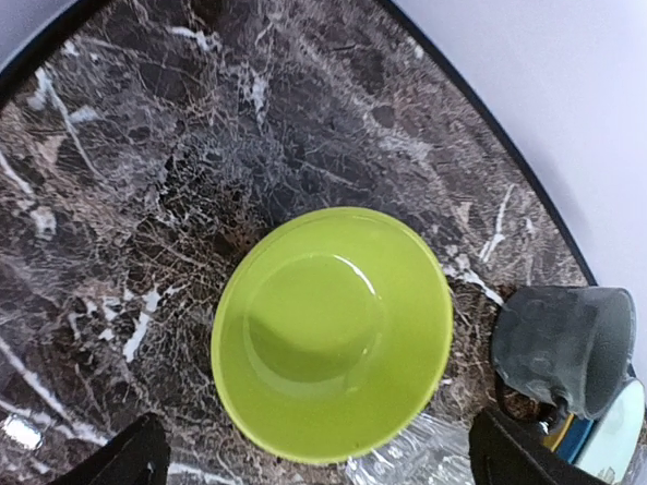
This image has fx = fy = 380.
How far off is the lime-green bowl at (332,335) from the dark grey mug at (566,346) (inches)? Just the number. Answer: 5.7
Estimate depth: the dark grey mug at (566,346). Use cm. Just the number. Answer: 19.0
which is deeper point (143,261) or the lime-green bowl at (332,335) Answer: lime-green bowl at (332,335)
